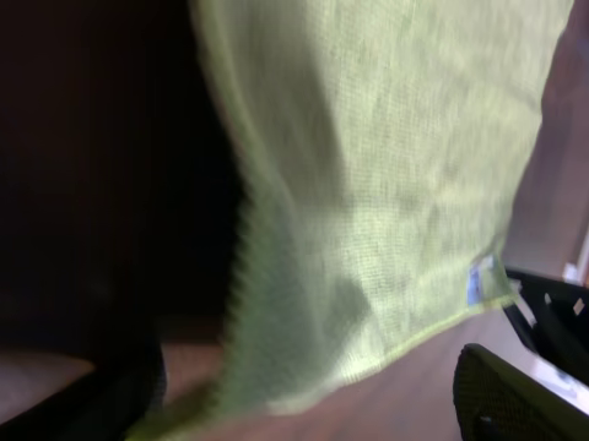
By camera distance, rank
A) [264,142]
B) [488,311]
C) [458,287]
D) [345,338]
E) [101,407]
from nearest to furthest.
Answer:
[101,407], [264,142], [345,338], [458,287], [488,311]

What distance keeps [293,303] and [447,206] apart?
12.8 centimetres

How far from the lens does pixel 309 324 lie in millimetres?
108

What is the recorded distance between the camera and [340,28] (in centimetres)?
10.9

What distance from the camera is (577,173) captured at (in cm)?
55.0

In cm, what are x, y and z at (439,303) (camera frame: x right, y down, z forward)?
(8.4, 4.8, 22.9)

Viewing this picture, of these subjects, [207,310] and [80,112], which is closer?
[80,112]

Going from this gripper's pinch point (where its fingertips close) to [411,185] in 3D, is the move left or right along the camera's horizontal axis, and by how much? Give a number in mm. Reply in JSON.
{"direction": "right", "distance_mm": 47}

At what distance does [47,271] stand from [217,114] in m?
0.05

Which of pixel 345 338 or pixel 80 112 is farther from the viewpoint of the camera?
pixel 345 338

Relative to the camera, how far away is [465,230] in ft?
0.76

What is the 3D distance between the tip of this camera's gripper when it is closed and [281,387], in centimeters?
1.0

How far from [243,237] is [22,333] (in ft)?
0.17

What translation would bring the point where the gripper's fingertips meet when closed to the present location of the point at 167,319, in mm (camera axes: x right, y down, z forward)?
(-32, -10, 2)

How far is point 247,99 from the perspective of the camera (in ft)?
0.30

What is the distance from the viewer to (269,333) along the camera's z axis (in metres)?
0.09

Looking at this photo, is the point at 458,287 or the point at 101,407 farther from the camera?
the point at 458,287

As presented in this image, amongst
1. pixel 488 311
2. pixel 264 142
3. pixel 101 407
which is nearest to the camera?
pixel 101 407

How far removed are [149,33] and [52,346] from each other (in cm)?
6.3

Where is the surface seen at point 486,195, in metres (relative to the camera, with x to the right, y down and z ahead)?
(0.119, -0.016, 0.243)

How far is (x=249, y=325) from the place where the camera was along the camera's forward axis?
0.291 ft

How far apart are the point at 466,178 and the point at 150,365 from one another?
0.18 metres

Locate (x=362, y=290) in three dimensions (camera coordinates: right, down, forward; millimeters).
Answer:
(27, 27, 155)

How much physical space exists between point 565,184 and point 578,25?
22.6cm

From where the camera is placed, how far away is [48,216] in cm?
7.2

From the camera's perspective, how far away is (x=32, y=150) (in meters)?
0.07

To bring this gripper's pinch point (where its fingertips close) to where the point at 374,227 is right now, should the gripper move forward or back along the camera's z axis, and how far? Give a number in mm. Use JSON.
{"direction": "forward", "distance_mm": 56}
